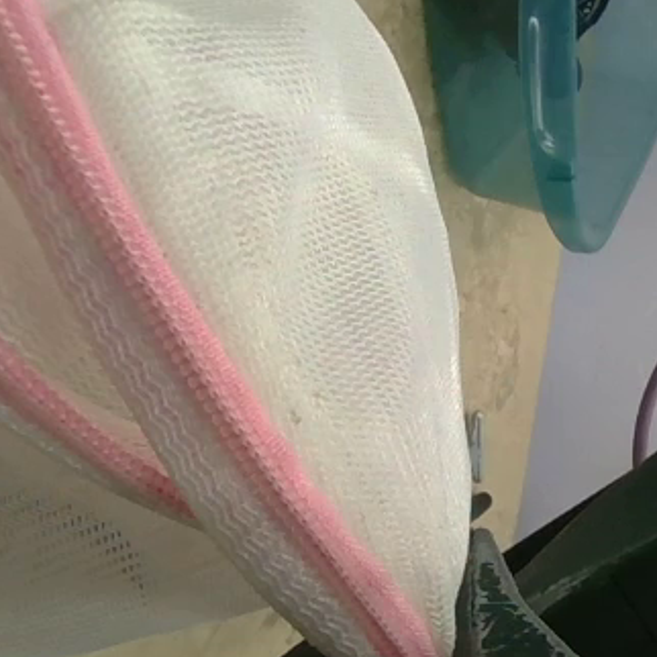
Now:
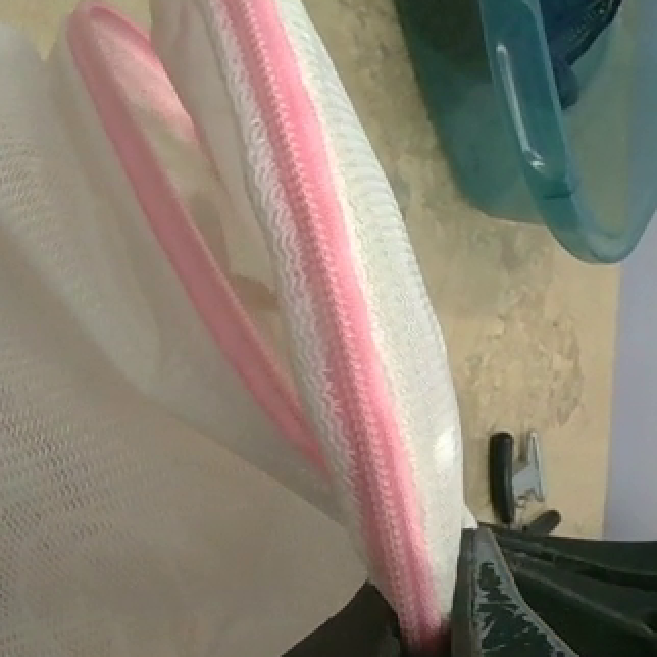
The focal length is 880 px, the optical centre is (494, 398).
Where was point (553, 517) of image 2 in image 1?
[485, 499]
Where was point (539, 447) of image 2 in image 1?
[482, 429]
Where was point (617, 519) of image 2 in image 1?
[530, 507]
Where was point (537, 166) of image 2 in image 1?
[546, 146]
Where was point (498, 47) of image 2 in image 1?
[531, 23]
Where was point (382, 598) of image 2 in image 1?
on the gripper
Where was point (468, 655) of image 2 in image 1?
on the gripper
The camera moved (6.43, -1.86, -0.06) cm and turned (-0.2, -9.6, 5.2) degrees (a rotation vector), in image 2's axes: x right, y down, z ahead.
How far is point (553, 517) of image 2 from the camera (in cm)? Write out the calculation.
Same point in image 1: (485, 499)
Lens distortion: small
Corrected for the turn = (485, 499) rotated by (0.2, 9.6, -5.2) degrees = (643, 491)
Disparity in x = 643 - 553 = 90 px
Pixels from centre = 643 - 494 = 149 px
Depth = (focal length · move right - pixels from centre · move ahead) / disparity = (880 · 6.43 - 149 · (-0.06)) / 90 = (5658.4 - (-8.94)) / 90 = 5667.34 / 90 = 63.0 cm
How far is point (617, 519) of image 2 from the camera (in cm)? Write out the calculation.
Same point in image 1: (530, 507)
Lens distortion: small
Corrected for the turn = (530, 507) rotated by (0.2, 9.6, -5.2) degrees = (690, 496)
Disparity in x = 690 - 617 = 73 px
Pixels from centre = 690 - 494 = 196 px
Depth = (focal length · move right - pixels from centre · move ahead) / disparity = (880 · 6.43 - 196 · (-0.06)) / 73 = (5658.4 - (-11.76)) / 73 = 5670.16 / 73 = 77.7 cm
